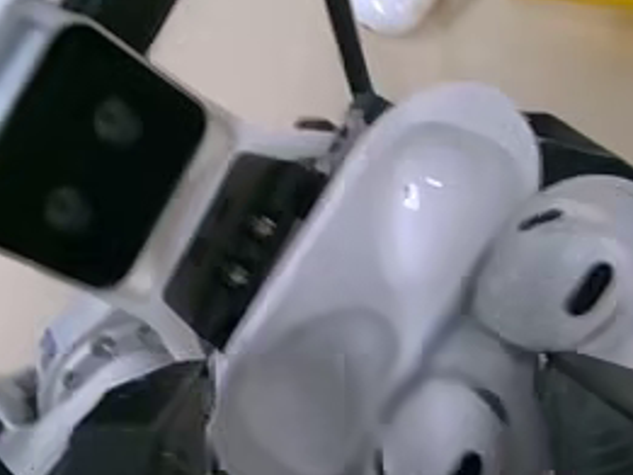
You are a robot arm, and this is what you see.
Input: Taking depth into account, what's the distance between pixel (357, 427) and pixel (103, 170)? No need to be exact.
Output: distance from pixel (357, 427) to pixel (103, 170) is roughly 8cm
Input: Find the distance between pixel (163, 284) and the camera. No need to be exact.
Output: The camera depth at pixel (163, 284) is 18cm.
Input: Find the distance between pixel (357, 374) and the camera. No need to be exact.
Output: From the viewpoint of this photo, pixel (357, 374) is 12cm away.
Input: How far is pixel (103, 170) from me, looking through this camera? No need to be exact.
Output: The camera is separated from pixel (103, 170) by 17cm.
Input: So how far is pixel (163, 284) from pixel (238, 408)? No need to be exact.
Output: The distance separating pixel (163, 284) and pixel (238, 408) is roughly 7cm.
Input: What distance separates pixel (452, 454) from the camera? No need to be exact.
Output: The camera is separated from pixel (452, 454) by 11cm.
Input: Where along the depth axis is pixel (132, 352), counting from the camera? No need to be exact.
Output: The distance from the camera to pixel (132, 352) is 26cm.
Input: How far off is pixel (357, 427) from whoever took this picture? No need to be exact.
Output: The depth of pixel (357, 427) is 12cm.
